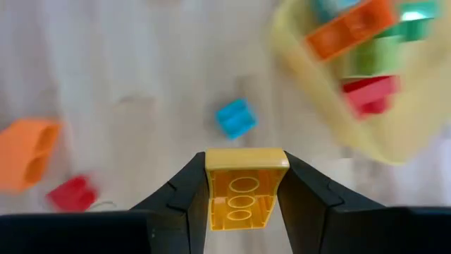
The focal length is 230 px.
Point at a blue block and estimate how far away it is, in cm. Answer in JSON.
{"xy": [236, 117], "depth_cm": 23.3}
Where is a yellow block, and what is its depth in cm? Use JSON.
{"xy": [243, 185], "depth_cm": 9.5}
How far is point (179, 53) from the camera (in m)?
0.239
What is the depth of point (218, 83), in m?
0.248
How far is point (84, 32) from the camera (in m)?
0.224
